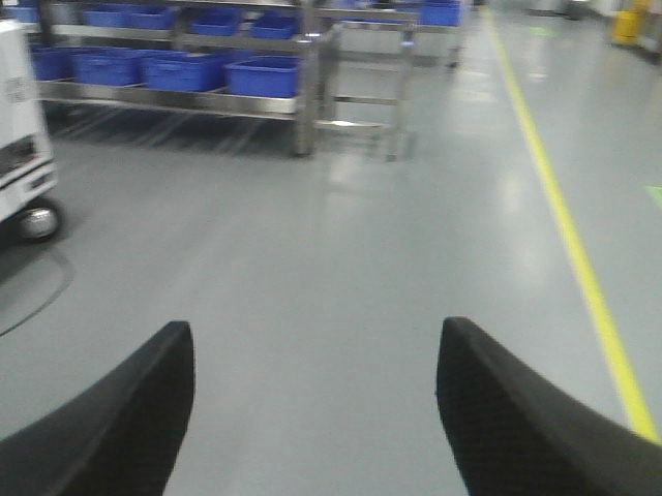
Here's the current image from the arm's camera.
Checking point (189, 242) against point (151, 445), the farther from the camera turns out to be point (189, 242).
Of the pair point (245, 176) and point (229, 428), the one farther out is point (245, 176).
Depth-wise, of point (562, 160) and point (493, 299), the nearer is point (493, 299).
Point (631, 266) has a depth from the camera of 196 cm.
